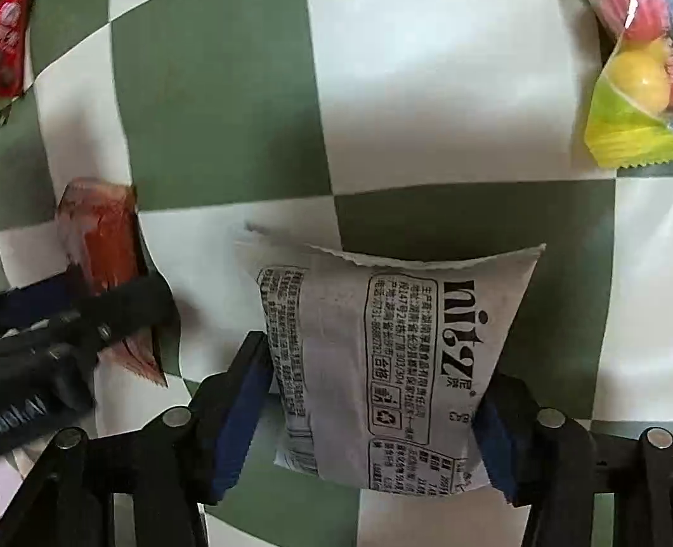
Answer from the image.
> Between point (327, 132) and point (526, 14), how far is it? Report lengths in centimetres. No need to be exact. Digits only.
5
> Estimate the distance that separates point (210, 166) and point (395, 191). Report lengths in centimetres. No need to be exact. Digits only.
5
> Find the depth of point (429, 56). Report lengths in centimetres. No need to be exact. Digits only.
8
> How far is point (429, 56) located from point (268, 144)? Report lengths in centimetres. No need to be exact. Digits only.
5
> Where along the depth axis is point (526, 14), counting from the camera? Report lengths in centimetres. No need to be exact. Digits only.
6
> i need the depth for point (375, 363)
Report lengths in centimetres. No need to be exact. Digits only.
8
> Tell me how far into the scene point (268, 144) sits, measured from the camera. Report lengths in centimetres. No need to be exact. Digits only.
10
